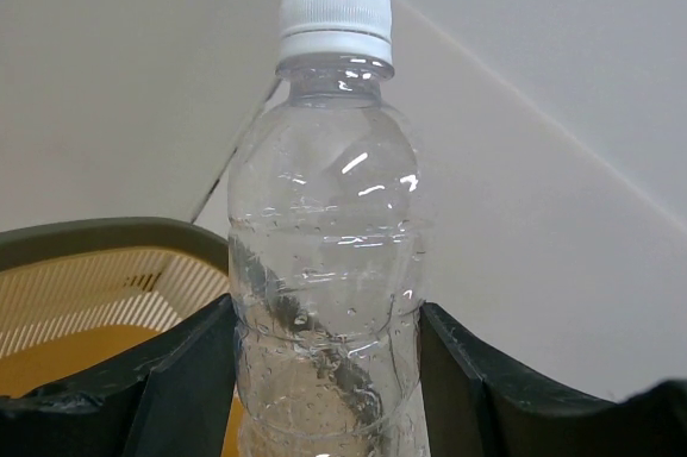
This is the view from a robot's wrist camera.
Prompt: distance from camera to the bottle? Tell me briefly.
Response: Estimated at 11.9 cm.

